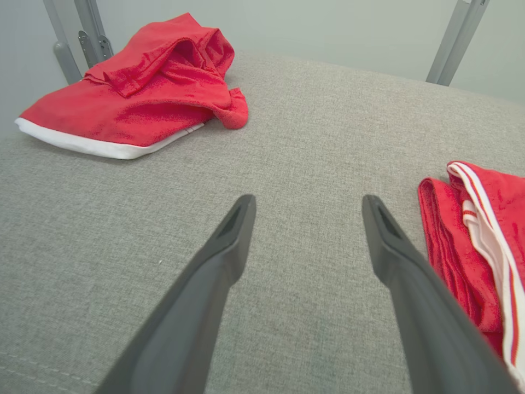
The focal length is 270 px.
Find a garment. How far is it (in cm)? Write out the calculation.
Pixel: (163, 73)
Endpoints: (18, 125), (229, 65)
Span in pixels = sqrt((229 - 18)^2 + (125 - 65)^2) = 219 px
Actual span ≈ 19.8 cm
Distance = focal length * actual span / span in pixels = 270 * 19.8 / 219 = 24.4 cm
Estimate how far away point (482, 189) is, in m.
0.188
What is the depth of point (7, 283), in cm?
14.7
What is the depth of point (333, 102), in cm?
30.9
